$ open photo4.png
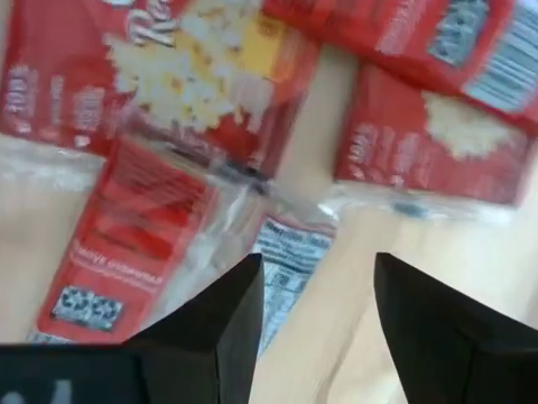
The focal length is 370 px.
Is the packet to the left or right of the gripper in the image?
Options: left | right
right
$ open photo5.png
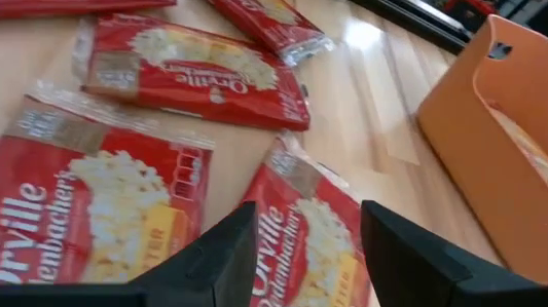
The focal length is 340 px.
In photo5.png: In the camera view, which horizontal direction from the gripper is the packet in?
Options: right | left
left
